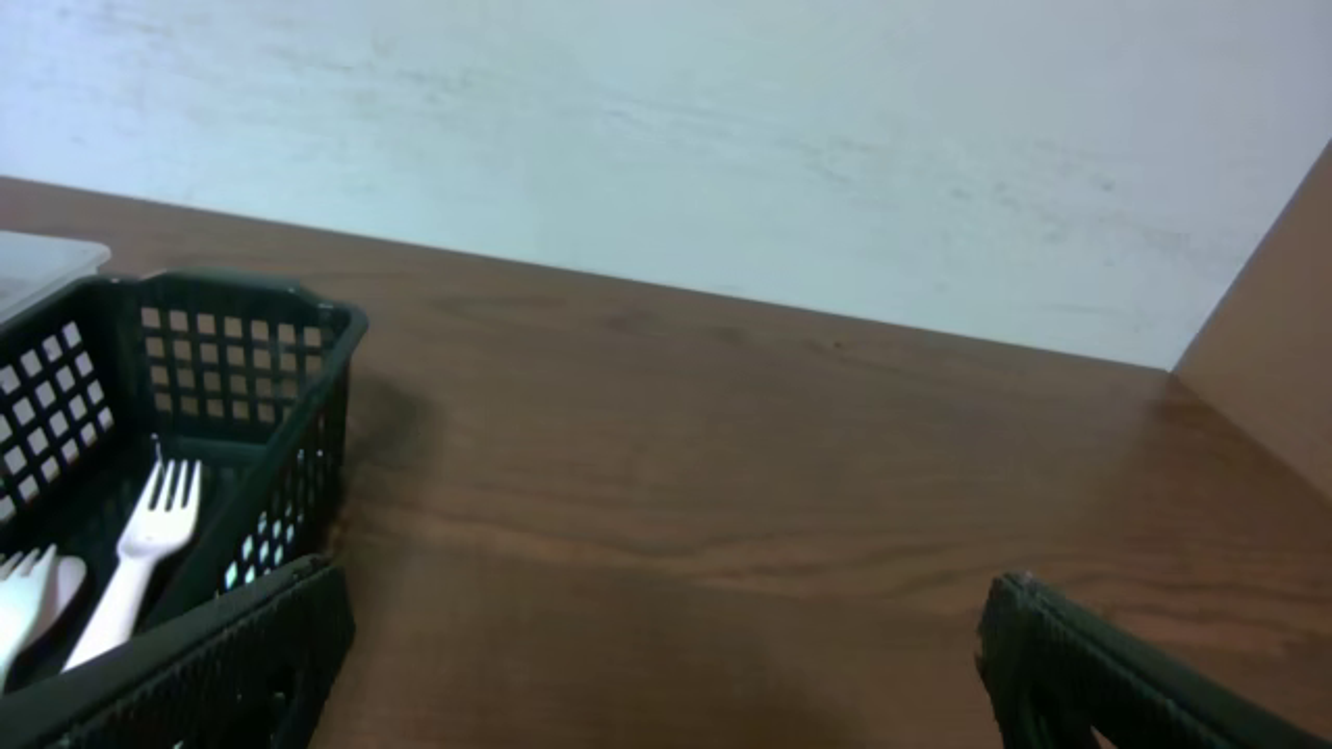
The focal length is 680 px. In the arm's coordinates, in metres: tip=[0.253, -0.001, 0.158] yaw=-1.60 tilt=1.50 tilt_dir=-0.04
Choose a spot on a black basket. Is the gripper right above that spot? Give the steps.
Black basket: pixel (173, 365)
Where the gripper would land: below the picture
Error right in the picture: about -0.224 m
Error up in the picture: about 0.214 m
Picture right, in the arm's axes = (cos(yaw), sin(yaw)) = (cos(-1.60), sin(-1.60)) = (-0.029, -1.000)
Picture up, in the arm's axes = (-sin(yaw), cos(yaw)) = (1.000, -0.029)
Move = error right * picture right + error up * picture up = -0.224 * (-0.029, -1.000) + 0.214 * (1.000, -0.029) = (0.220, 0.218) m
Goal = tip + move = (0.253, -0.001) + (0.220, 0.218) = (0.473, 0.217) m
Length of the move = sqrt(0.220^2 + 0.218^2) = 0.310 m
Lined up (within 0.02 m)? 0.310 >= 0.02, so no
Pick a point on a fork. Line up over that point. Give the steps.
Fork: pixel (159, 529)
Where the gripper would land: below the picture
Error right in the picture: about -0.196 m
Error up in the picture: about 0.146 m
Picture right, in the arm's axes = (cos(yaw), sin(yaw)) = (cos(-1.60), sin(-1.60)) = (-0.029, -1.000)
Picture up, in the arm's axes = (-sin(yaw), cos(yaw)) = (1.000, -0.029)
Move = error right * picture right + error up * picture up = -0.196 * (-0.029, -1.000) + 0.146 * (1.000, -0.029) = (0.152, 0.192) m
Goal = tip + move = (0.253, -0.001) + (0.152, 0.192) = (0.405, 0.191) m
Length of the move = sqrt(0.152^2 + 0.192^2) = 0.245 m
Already lined up (within 0.02 m)? 0.245 >= 0.02, so no
